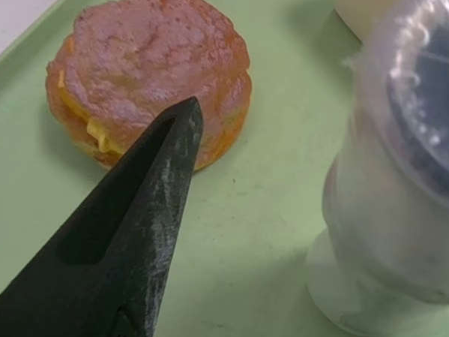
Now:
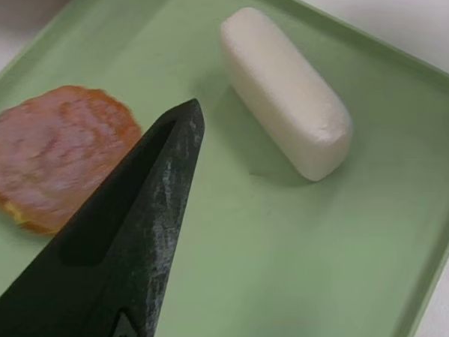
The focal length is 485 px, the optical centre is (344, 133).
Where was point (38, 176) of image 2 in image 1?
[135, 79]
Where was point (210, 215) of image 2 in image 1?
[323, 157]
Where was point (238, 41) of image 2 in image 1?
out of view
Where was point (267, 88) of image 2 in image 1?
out of view
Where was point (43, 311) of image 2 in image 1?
on the gripper
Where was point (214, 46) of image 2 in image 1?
out of view
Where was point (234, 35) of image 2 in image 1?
out of view
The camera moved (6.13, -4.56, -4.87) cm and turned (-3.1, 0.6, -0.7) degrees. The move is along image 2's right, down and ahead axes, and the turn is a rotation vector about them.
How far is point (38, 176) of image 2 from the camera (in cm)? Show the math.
Match in image 1: (135, 79)
Lens distortion: small
With the camera's turn undone = (135, 79) rotated by (3.1, -0.6, 0.7) degrees = (128, 49)
Shift in y = 49 - 176 = -127 px
Pixels from centre = 49 - 133 = -84 px
Depth = (focal length * move down - pixels from centre * move ahead) / shift = (485 * (-4.56) - (-84) * (-4.87)) / (-127) = (-2211.6 - 409.08) / (-127) = -2620.68 / (-127) = 20.6 cm
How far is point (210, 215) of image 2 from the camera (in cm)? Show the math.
Match in image 1: (323, 157)
Lens distortion: small
With the camera's turn undone = (323, 157) rotated by (3.1, -0.6, 0.7) degrees = (318, 130)
Shift in x = 318 - 210 = 108 px
Pixels from centre = 318 - 344 = -26 px
Depth = (focal length * move right - pixels from centre * move ahead) / shift = (485 * 6.13 - (-26) * (-4.87)) / 108 = (2973.05 - 126.62) / 108 = 2846.43 / 108 = 26.4 cm
